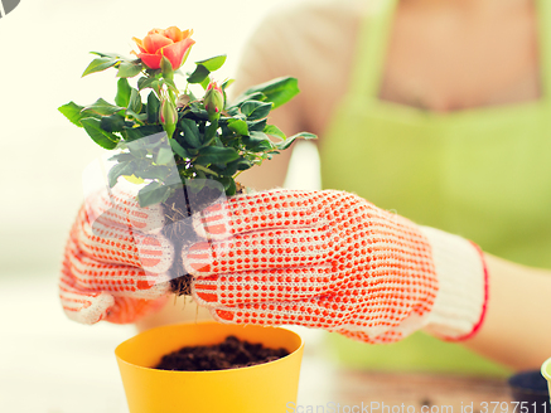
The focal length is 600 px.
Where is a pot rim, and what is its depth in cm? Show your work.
Position in the image: (211, 372)
Opposite edges: (115, 354), (301, 346)
Span in pixels = sqrt((301 - 115)^2 + (354 - 346)^2) = 186 px
True span: about 12.4 cm
Distance = focal length * true span / span in pixels = 600 * 12.4 / 186 = 40.0 cm
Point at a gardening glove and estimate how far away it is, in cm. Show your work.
Position in the image: (334, 268)
Opposite edges: (188, 248), (486, 291)
Span in pixels = sqrt((486 - 188)^2 + (291 - 248)^2) = 301 px
True span: about 20.0 cm
Distance = focal length * true span / span in pixels = 600 * 20.0 / 301 = 39.9 cm
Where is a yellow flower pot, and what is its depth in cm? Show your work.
Position in the image: (208, 384)
Opposite edges: (121, 374), (298, 375)
Span in pixels = sqrt((298 - 121)^2 + (375 - 374)^2) = 177 px
True span: about 11.3 cm
Distance = focal length * true span / span in pixels = 600 * 11.3 / 177 = 38.3 cm
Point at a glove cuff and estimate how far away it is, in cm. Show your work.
Position in the image: (457, 286)
Opposite edges: (453, 234), (459, 340)
Span in pixels = sqrt((459 - 453)^2 + (340 - 234)^2) = 106 px
True span: about 8.5 cm
Distance = focal length * true span / span in pixels = 600 * 8.5 / 106 = 48.1 cm
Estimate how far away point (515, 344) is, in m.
0.563
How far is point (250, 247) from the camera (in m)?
0.383
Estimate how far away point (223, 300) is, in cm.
38.5
